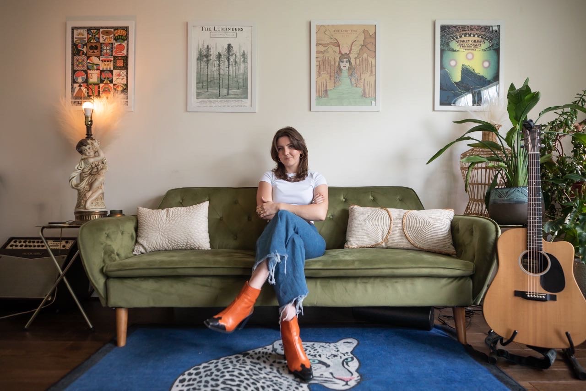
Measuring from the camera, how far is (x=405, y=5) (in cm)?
269

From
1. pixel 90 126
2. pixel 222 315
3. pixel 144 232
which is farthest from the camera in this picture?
pixel 90 126

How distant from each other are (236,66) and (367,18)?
1.07 metres

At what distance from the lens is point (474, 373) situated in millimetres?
1458

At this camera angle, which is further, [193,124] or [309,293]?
[193,124]

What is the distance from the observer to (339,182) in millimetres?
2682

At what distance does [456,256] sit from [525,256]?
1.19 ft

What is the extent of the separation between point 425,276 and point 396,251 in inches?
9.5

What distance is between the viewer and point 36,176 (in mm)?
2703

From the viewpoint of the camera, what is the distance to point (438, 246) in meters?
1.96

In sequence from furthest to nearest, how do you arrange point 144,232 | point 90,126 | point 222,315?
point 90,126 > point 144,232 > point 222,315

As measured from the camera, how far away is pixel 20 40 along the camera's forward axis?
2711 millimetres

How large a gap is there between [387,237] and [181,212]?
1.29m

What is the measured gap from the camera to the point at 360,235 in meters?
2.13

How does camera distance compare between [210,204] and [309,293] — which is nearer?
[309,293]

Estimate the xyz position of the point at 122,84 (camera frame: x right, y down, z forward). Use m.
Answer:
(-1.32, -0.86, 2.69)

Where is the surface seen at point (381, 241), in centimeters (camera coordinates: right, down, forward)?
(53, 28, 208)

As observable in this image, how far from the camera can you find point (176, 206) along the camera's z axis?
240 cm

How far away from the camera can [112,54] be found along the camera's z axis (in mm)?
2695

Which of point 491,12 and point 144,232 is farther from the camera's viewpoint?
point 491,12

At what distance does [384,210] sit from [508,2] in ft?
6.53

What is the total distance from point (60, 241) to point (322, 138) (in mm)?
1969

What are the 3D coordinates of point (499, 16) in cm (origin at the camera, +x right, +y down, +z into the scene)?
(160, -139, 269)
